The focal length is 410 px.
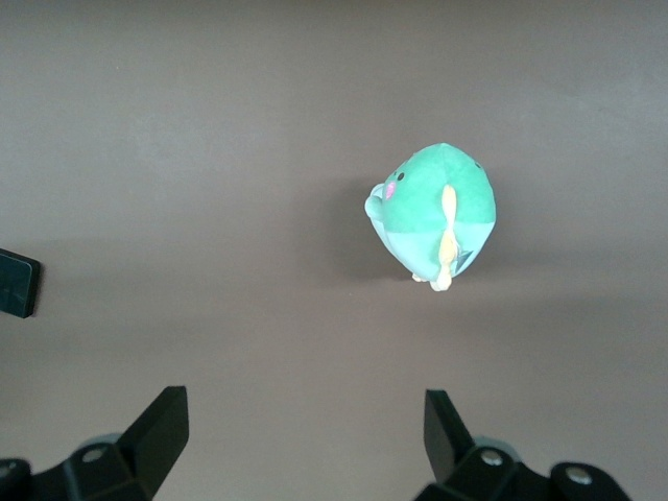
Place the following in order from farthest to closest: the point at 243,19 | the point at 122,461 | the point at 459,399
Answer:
the point at 459,399, the point at 243,19, the point at 122,461

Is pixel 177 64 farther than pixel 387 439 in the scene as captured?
No

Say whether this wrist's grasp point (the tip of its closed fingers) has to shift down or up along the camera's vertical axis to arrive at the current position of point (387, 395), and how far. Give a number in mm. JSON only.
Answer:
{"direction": "down", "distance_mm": 140}

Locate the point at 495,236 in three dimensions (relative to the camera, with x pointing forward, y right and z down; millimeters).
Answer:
(521, 205, -20)

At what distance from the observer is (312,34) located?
1.630 feet

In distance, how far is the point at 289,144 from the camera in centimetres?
51.9

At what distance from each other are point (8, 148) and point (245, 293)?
1.235 feet

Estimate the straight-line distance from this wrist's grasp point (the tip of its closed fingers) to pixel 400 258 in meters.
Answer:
0.252

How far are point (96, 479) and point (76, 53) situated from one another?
23.32 inches

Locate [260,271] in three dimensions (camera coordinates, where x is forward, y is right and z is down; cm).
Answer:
(54.8, -10.3, 2.7)

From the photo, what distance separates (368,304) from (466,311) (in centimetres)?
13.0

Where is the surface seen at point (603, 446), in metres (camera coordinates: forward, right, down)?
(0.554, 0.370, 0.269)

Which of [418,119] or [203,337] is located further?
[203,337]

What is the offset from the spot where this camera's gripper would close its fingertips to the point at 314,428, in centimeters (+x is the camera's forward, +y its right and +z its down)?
(41.3, -2.1, 19.3)

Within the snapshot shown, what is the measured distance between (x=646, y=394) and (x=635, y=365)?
4.4 cm

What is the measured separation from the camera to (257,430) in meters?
0.582

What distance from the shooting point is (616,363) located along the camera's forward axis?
0.537 metres

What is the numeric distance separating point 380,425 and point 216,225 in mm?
359

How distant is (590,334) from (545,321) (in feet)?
0.204

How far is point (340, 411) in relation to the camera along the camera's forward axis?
1.872 ft

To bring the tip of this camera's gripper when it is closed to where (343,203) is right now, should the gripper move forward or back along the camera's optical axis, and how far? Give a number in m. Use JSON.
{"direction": "forward", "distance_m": 0.363}

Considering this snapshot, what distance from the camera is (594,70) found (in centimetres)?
48.2

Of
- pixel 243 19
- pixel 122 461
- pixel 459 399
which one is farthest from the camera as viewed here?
pixel 459 399

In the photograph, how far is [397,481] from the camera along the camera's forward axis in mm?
582

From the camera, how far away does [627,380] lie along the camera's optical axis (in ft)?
1.769

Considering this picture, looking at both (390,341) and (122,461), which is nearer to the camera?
(122,461)

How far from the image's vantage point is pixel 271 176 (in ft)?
1.729
